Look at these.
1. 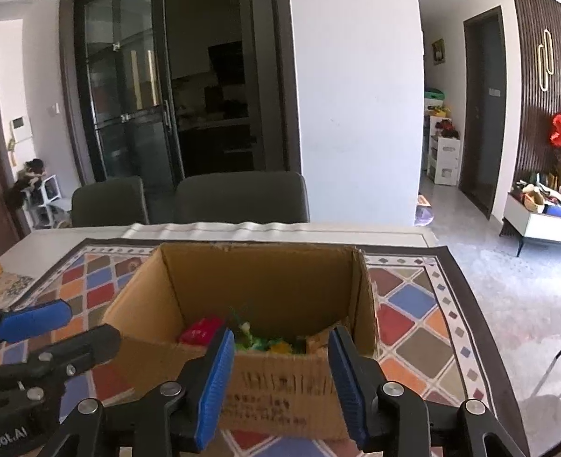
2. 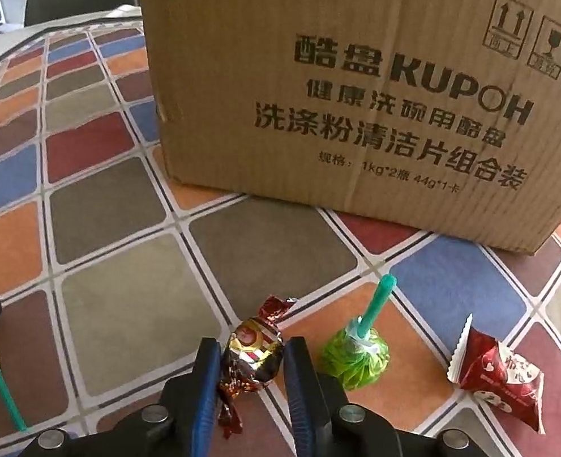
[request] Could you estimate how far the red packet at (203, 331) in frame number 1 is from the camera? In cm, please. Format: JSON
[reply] {"value_cm": 32.5}
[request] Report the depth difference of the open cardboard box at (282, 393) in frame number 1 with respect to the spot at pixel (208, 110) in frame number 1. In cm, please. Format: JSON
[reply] {"value_cm": -324.9}
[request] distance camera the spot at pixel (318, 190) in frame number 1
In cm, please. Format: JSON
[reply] {"value_cm": 142.6}
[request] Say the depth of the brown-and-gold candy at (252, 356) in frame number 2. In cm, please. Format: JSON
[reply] {"value_cm": 10.8}
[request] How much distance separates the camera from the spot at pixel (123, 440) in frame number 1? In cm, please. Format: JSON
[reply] {"value_cm": 5.7}
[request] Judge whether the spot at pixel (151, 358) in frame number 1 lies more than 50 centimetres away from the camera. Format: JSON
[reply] {"value": false}
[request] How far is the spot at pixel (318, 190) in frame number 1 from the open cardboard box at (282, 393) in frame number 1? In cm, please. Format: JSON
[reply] {"value_cm": 129.0}
